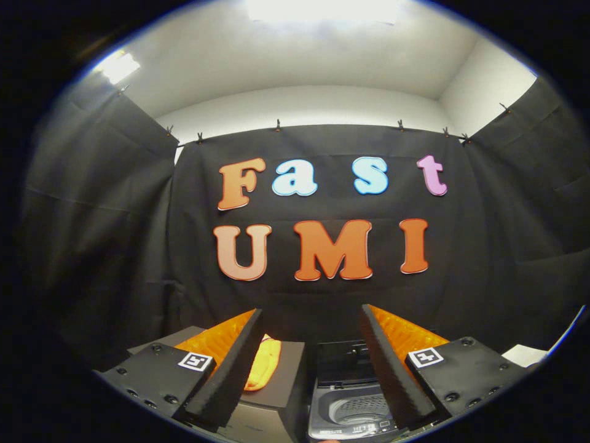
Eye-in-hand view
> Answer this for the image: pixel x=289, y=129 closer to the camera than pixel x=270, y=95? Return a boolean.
True
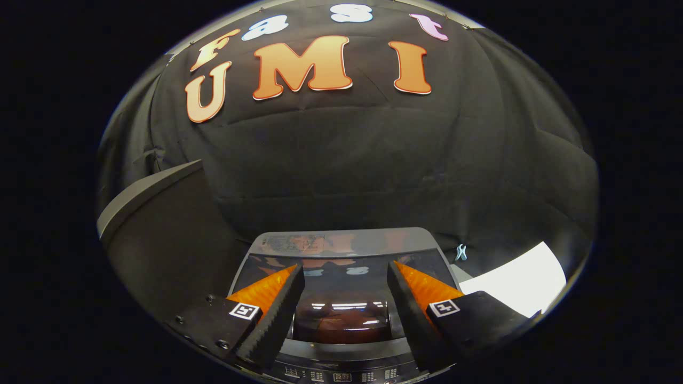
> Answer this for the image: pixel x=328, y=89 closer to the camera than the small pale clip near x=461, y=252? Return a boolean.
True
